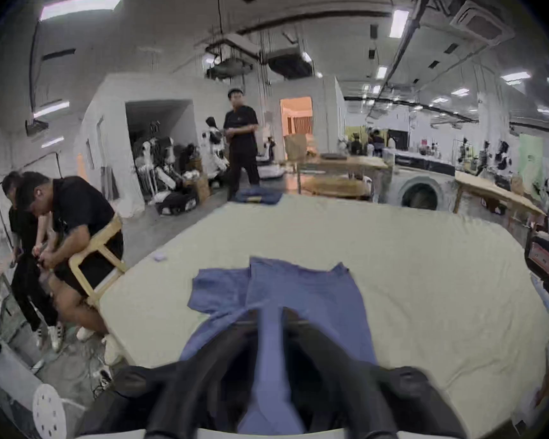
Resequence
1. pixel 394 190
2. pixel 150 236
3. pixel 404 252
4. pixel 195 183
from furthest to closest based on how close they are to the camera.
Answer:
pixel 195 183 > pixel 150 236 > pixel 394 190 > pixel 404 252

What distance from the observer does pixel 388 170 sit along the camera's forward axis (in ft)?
4.150

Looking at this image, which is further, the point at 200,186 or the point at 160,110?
the point at 160,110

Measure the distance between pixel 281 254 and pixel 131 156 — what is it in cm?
382.2

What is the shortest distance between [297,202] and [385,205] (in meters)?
0.524

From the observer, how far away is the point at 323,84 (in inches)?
188.51

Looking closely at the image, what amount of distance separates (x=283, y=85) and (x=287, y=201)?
6.201m

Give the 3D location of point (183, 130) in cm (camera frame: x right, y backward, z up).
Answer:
(-252.4, -428.7, 251.7)

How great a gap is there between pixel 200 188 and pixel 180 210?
0.604 metres

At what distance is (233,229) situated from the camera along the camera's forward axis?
0.749m

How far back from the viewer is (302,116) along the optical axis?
5.838m

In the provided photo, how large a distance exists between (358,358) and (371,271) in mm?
278

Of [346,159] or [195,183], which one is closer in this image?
[346,159]

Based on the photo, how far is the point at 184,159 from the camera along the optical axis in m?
3.900

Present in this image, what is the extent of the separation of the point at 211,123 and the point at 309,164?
2731mm

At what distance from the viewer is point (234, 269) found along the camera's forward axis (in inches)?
20.55

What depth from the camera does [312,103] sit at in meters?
5.231

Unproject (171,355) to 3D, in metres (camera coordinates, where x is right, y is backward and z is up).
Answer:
(-0.211, -0.261, -0.277)

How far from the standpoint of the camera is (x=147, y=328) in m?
0.311

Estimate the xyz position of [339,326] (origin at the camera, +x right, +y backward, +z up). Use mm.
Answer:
(141, -325, -224)

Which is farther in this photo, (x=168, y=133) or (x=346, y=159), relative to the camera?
(x=168, y=133)

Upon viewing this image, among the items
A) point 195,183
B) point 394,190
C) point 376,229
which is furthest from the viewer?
point 195,183

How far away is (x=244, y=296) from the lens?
1.336ft
